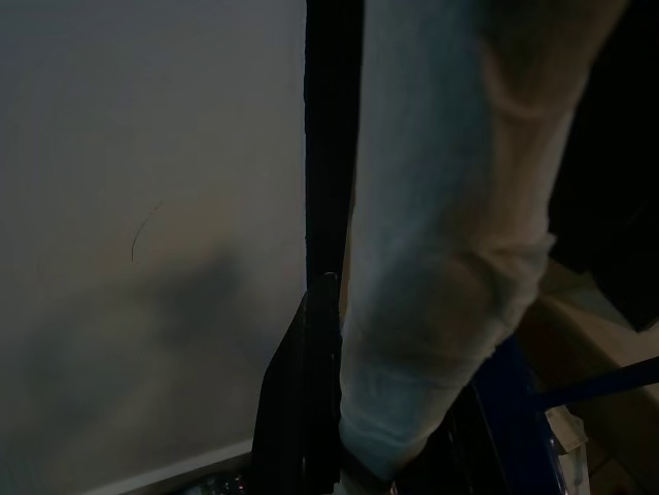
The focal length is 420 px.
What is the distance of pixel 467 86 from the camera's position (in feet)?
0.148

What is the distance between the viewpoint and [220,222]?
0.342 meters

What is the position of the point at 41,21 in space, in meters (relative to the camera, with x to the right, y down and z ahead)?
(-0.144, -0.112, 0.206)

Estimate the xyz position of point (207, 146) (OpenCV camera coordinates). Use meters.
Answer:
(-0.088, -0.070, 0.291)

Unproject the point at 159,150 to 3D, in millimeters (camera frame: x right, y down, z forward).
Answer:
(-116, -65, 278)

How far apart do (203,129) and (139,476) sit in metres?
0.525

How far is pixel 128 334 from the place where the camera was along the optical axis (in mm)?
386

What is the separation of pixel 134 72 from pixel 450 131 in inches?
9.64

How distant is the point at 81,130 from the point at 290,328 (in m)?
0.236

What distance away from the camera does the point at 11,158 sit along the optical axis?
0.245 meters

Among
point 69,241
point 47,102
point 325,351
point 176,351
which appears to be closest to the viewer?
point 325,351

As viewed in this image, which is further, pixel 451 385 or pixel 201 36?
pixel 201 36

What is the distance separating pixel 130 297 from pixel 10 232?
105 mm

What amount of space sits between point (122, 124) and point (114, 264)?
0.400 feet

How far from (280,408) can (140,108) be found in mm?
243

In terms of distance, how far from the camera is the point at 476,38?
0.139ft

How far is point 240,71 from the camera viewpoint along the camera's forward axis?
263 mm

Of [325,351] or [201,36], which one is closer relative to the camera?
[325,351]

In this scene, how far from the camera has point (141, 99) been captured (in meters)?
0.251

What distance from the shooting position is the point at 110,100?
9.61 inches

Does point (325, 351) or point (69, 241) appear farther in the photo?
point (69, 241)

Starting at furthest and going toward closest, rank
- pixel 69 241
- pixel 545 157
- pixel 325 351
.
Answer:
pixel 69 241 > pixel 325 351 > pixel 545 157

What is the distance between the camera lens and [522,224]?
54 mm
